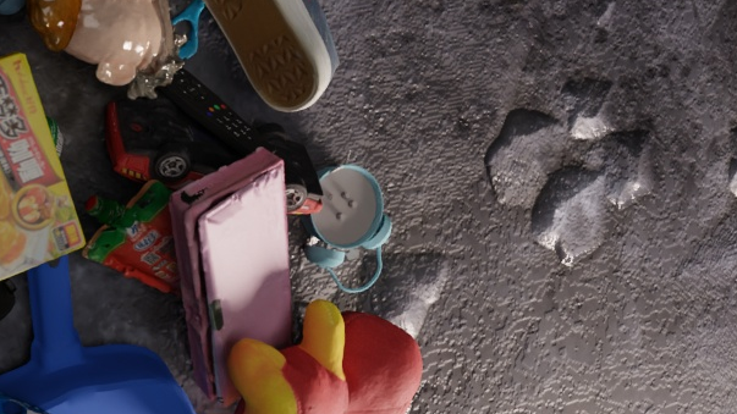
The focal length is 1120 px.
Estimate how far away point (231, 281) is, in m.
0.87
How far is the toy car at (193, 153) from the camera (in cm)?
91.8
